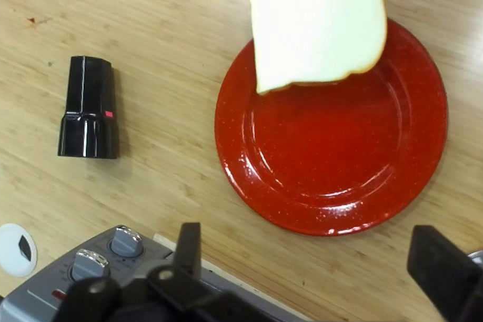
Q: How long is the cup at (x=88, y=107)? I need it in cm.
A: 13.0 centimetres.
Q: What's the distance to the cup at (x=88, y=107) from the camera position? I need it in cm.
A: 49.7 centimetres.
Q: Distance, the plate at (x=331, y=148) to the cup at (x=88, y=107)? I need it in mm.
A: 311 millimetres.
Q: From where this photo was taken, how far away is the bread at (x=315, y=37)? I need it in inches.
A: 15.3 inches.
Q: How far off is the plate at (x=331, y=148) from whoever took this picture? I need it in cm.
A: 45.7 centimetres.
